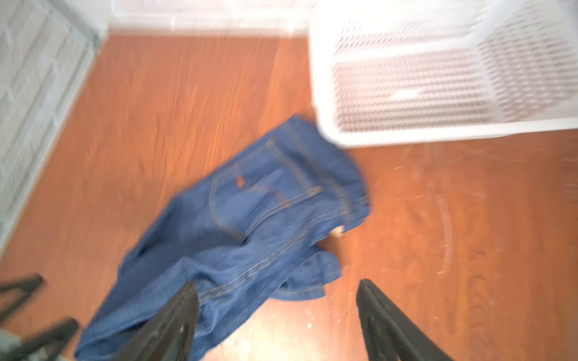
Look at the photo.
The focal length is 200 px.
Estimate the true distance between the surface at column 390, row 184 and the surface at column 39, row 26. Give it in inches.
about 35.8 inches
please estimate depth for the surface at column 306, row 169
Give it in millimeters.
about 370 millimeters
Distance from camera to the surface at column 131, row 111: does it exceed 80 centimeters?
no
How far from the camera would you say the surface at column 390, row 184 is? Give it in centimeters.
about 35.7 centimeters
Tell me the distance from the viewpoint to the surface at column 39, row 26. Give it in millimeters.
about 521 millimeters
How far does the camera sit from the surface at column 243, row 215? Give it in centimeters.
about 38.1 centimeters
